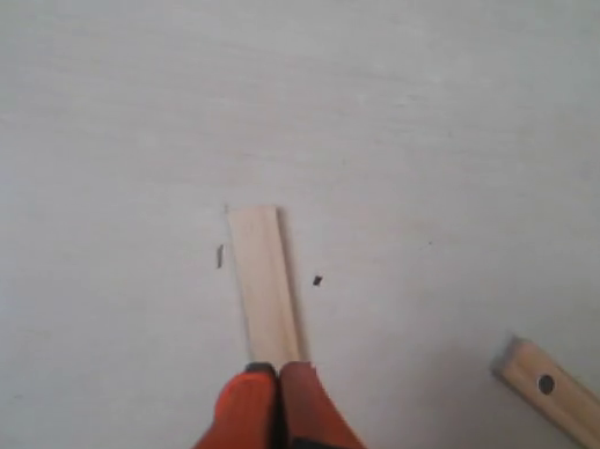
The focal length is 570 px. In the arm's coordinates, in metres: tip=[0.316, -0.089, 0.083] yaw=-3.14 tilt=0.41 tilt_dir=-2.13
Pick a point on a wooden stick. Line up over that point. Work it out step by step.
Wooden stick: at (526, 369)
Where the gripper would land: (223, 336)
Error right in the picture ≈ 0.120 m
Error up in the picture ≈ -0.016 m
Picture right, in the arm's axes = (cos(yaw), sin(yaw)) = (cos(-3.14), sin(-3.14)) = (-1.000, -0.002)
Picture up, in the arm's axes = (-sin(yaw), cos(yaw)) = (0.002, -1.000)
Move = error right × picture right + error up × picture up = 0.120 × (-1.000, -0.002) + (-0.016) × (0.002, -1.000) = (-0.120, 0.016) m
Goal = tip + move = (0.316, -0.089) + (-0.120, 0.016) = (0.196, -0.073) m
Distance to move = √((-0.120)² + 0.016²) = 0.121 m
Lined up already (within 0.02 m)? 0.121 ≥ 0.02, so no
